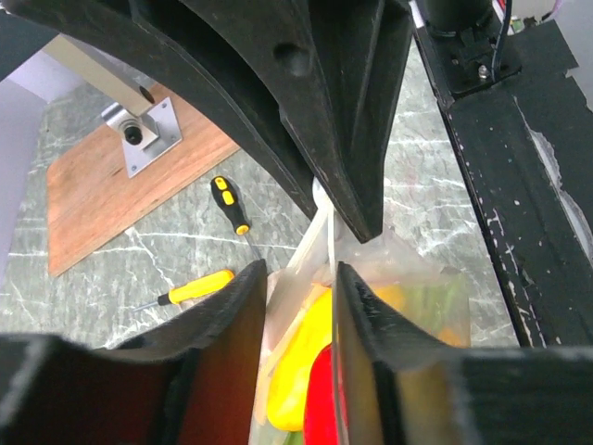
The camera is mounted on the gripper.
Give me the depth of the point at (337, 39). approx. 4.4 in
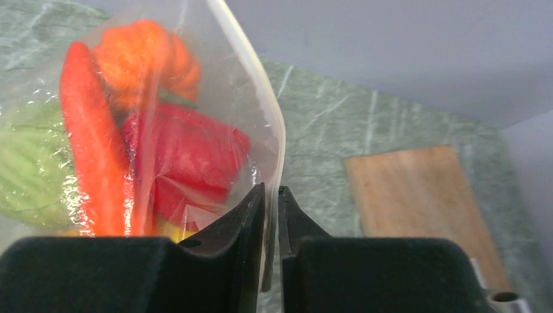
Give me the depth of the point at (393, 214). approx. 14.7 in
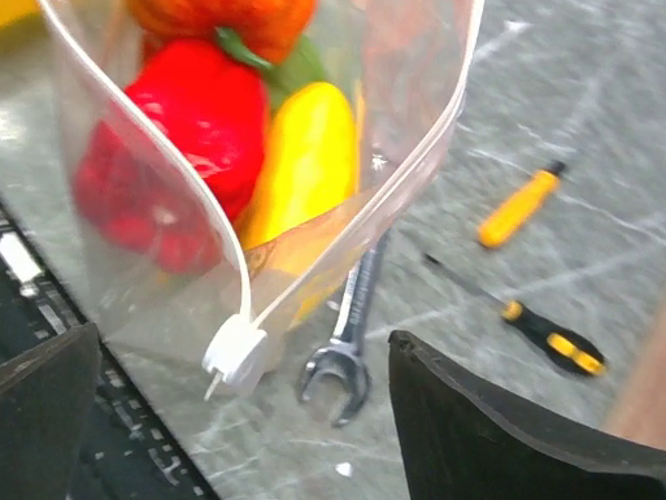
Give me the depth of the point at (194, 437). approx. 13.0 in
